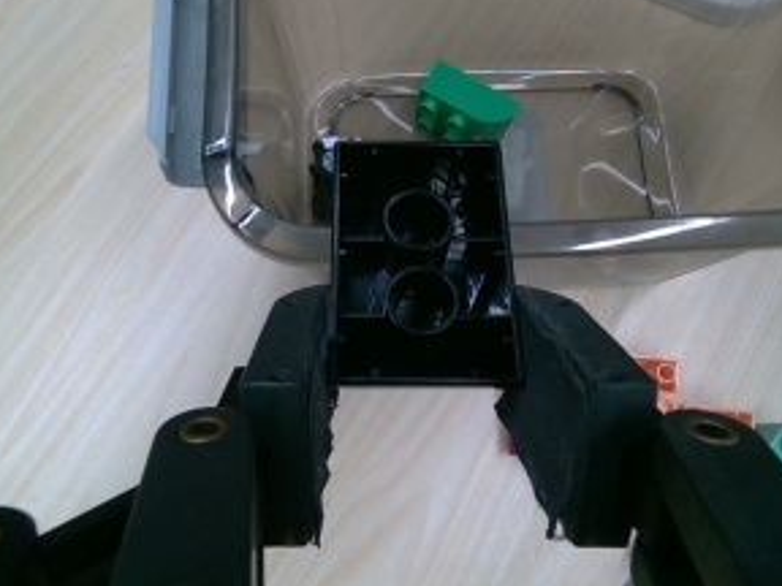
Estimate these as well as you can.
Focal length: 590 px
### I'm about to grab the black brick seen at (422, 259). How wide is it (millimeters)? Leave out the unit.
32

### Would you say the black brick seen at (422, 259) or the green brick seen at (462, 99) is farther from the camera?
green brick

